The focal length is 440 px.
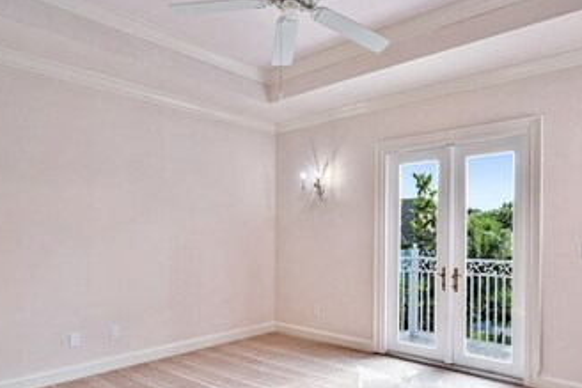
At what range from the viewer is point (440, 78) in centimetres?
402

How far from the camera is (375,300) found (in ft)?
15.0

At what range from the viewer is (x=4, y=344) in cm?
388

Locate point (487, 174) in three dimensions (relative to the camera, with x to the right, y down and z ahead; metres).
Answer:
(1.81, -0.18, 3.81)

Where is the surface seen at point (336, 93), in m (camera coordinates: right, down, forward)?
(0.50, -1.00, 4.56)

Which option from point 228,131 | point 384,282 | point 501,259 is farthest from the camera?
point 228,131

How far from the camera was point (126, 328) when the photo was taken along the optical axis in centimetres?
452

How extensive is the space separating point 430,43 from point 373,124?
4.59ft

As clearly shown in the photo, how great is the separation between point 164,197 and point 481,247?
3.23 m

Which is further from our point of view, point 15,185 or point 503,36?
point 15,185

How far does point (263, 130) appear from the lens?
18.9 ft

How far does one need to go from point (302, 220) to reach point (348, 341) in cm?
157

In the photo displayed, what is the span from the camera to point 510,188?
3620 mm

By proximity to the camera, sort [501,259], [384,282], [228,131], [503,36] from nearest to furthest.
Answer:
[503,36], [501,259], [384,282], [228,131]

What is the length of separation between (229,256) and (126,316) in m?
1.27

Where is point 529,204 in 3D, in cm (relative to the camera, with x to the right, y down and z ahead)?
(203, 9, 343)

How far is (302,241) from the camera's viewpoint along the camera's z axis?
5478mm

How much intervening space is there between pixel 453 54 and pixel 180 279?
11.5 ft

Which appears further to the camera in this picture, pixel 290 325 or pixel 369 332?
pixel 290 325

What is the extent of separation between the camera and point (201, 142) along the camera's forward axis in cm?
520

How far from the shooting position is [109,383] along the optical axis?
4012 millimetres

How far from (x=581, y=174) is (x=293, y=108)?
3121 mm
